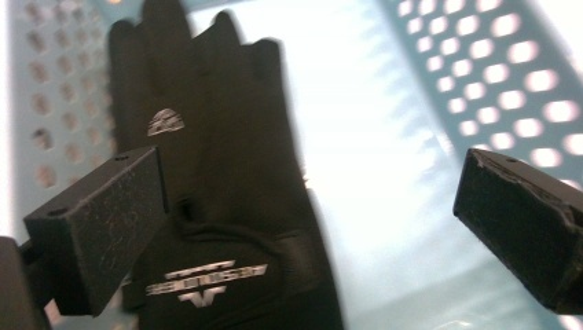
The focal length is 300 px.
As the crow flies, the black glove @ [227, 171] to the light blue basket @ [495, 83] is 14.3 cm.
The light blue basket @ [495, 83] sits 14.9 cm from the camera.
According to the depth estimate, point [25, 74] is 11.9 cm from the camera.
